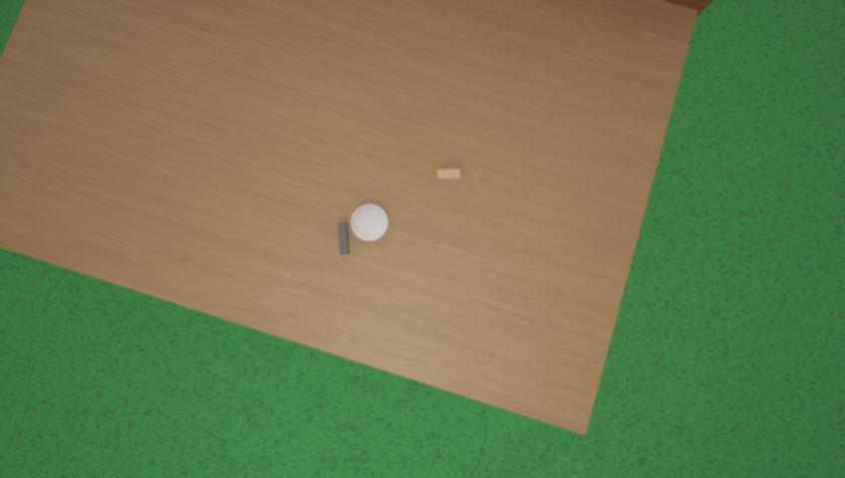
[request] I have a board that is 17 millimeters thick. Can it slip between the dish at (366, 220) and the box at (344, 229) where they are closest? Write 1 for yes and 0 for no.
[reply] 0
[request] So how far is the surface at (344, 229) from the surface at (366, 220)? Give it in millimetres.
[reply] 59 millimeters
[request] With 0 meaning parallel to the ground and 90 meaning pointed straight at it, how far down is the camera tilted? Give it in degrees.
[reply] 84°
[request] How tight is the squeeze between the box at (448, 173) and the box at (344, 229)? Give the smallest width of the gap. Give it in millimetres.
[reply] 249 millimeters
